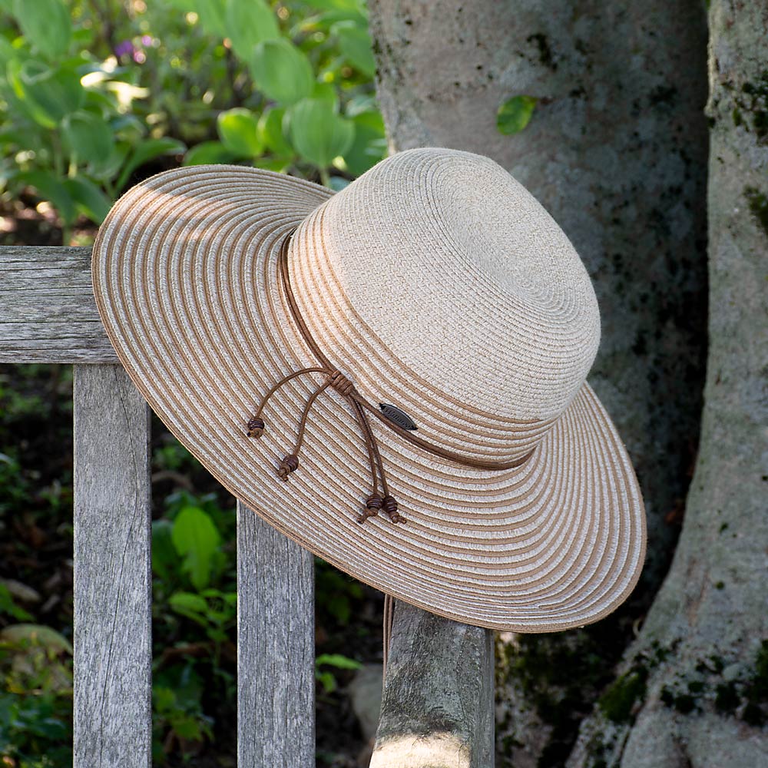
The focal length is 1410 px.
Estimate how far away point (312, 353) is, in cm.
79.3
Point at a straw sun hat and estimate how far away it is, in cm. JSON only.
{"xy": [381, 371], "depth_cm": 78.1}
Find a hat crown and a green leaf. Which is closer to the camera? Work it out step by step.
Hat crown: at (450, 298), depth ≈ 77.6 cm
Green leaf: at (196, 544), depth ≈ 137.1 cm
Depths: 77.6 < 137.1
Closer: hat crown
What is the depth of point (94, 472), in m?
0.846
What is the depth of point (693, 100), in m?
1.102
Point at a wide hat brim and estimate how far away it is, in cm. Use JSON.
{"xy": [250, 342], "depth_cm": 79.7}
